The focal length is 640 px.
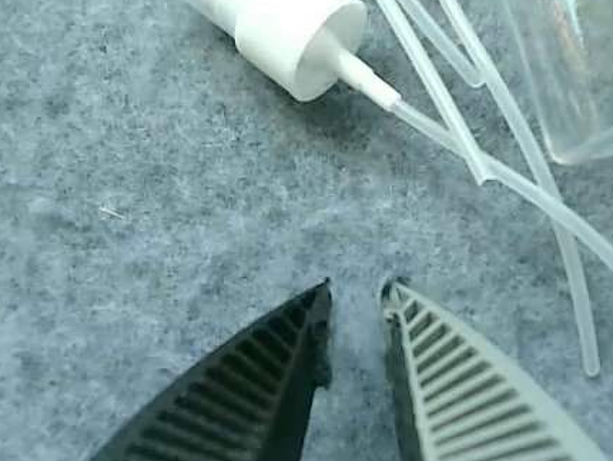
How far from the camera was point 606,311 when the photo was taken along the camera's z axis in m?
0.12

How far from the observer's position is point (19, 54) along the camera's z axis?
0.16 meters

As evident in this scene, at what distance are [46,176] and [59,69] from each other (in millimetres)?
26

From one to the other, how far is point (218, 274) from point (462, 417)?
70 mm

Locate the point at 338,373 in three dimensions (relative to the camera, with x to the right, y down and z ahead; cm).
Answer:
(0.7, 3.0, 13.8)

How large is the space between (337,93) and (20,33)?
0.08 metres

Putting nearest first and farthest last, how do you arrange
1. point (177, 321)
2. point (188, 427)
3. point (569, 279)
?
point (188, 427), point (569, 279), point (177, 321)

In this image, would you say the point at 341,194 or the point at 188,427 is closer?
the point at 188,427

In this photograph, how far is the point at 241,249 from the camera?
144 mm

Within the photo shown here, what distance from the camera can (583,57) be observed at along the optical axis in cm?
12.8

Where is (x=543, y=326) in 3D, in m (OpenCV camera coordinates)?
(0.048, 0.019, 0.128)

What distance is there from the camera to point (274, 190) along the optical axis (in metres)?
0.14

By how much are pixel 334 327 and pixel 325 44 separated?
0.192 ft

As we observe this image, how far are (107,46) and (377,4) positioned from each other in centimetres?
6.4

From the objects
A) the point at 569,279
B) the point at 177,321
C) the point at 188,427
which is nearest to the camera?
the point at 188,427

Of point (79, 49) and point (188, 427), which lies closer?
point (188, 427)

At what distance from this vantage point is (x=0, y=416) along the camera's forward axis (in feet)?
0.52

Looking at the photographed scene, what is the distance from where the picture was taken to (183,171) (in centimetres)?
14.8

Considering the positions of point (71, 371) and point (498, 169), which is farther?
point (71, 371)

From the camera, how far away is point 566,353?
127mm

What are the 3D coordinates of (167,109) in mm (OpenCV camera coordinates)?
(-32, -28, 150)

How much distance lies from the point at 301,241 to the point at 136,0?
70 mm

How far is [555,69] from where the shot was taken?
129 mm
